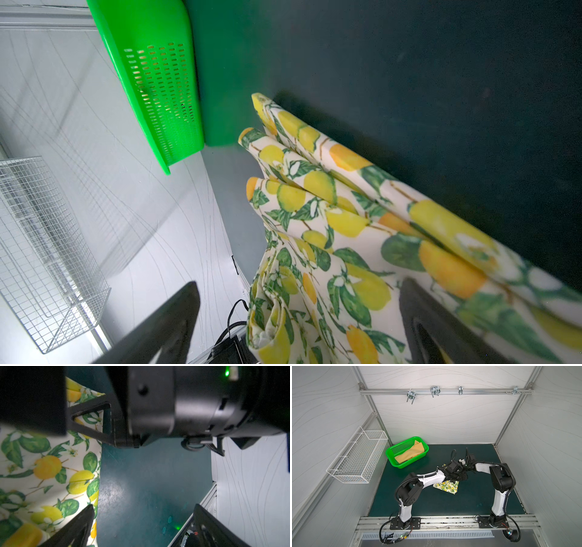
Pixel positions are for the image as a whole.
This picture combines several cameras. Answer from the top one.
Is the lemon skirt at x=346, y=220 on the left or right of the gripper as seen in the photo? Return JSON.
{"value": "right"}
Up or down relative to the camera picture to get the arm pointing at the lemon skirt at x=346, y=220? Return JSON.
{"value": "up"}
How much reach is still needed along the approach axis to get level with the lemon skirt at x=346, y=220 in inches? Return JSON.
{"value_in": 0.8}
